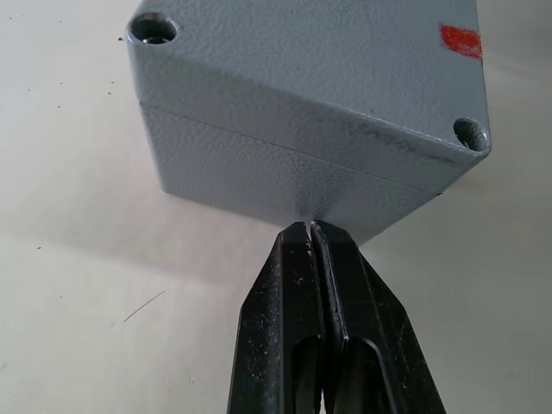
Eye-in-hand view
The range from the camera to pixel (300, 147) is 2.7 inches.
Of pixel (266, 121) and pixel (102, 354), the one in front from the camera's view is pixel (266, 121).
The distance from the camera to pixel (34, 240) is 3.8 inches.
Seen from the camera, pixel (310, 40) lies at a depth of 2.5 inches.
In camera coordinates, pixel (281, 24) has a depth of 2.5 inches.
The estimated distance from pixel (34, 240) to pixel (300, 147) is 3.3 inches.
